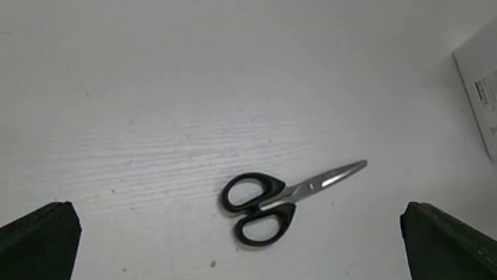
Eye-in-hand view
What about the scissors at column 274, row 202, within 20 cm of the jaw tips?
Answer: nope
